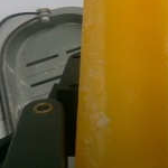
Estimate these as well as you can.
**depth of the surface at (37, 151)
[millimeters]**
roughly 63 mm

**Report the depth value at the surface at (103, 142). [millimeters]**
roughly 69 mm

**Is the separation between the surface at (165, 54) and the camera under 100 mm?**
yep

**depth check: the surface at (35, 108) vs the surface at (65, 33), which is farther**
the surface at (65, 33)

**The surface at (79, 25) — depth? [millimeters]**
roughly 186 mm

**Between the surface at (103, 142) and the surface at (37, 151), what's the distance? [millimeters]**
roughly 18 mm

**Checking: how far is the surface at (98, 124) from my camera right now? [millimeters]**
roughly 71 mm

